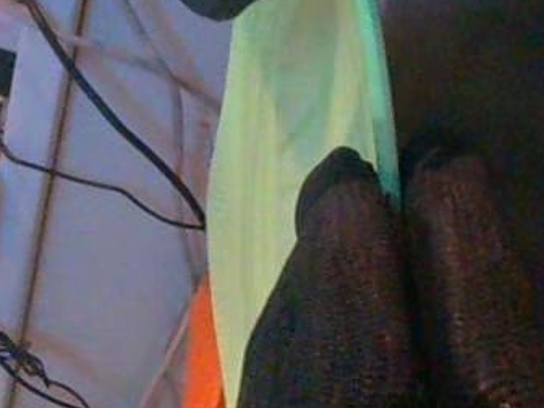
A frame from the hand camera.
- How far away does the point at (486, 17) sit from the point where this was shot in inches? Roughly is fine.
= 17
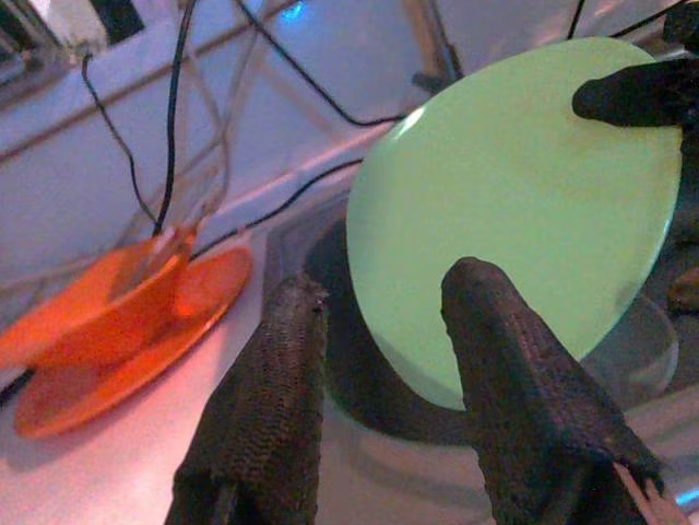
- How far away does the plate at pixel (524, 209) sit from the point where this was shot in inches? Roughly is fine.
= 9
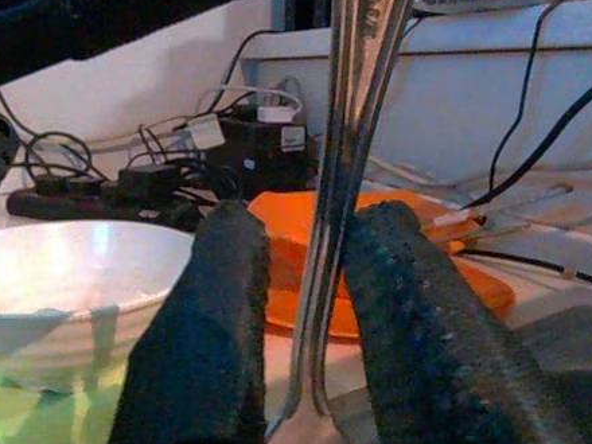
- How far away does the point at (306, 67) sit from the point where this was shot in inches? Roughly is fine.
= 31
